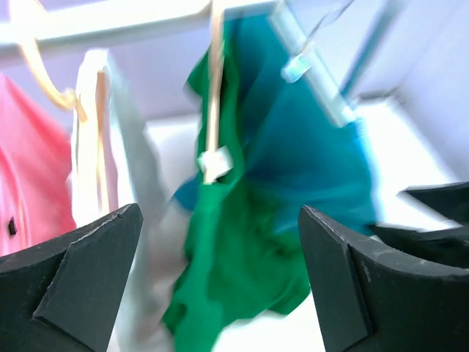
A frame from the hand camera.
**Question:** Find any t-shirt. Give the pixel, then the depth in inches.
**Answer:** <234, 257>, 20 inches

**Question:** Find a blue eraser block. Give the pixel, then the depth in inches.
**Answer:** This photo doesn't show any blue eraser block.

